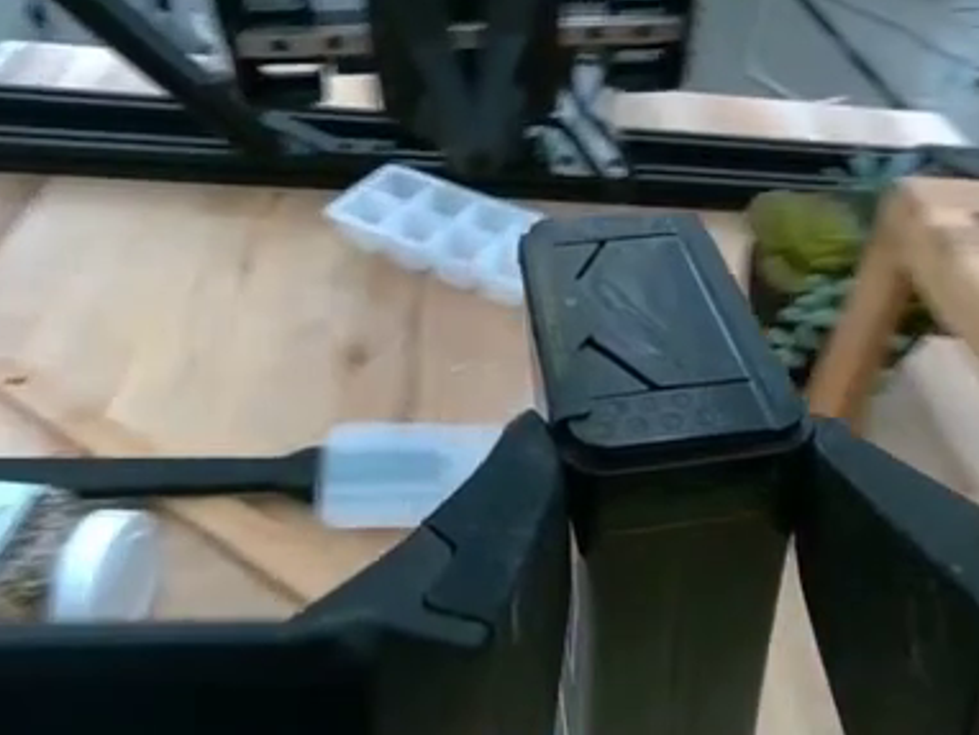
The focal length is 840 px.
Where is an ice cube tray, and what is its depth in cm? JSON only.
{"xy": [413, 218], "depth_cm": 47.1}
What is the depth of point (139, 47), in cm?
45.2
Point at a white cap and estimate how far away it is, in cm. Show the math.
Location: (106, 572)
Edges: (55, 565), (160, 565)
Apparent span = 160 − 55 = 105 px
Physical span ≈ 3.5 cm
Distance from the camera = focal length × physical span ÷ apparent span = 840 × 3.5 ÷ 105 = 28.0 cm
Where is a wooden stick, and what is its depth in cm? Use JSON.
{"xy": [278, 544], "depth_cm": 31.3}
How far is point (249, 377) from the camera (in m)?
0.386
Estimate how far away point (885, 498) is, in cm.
8.0
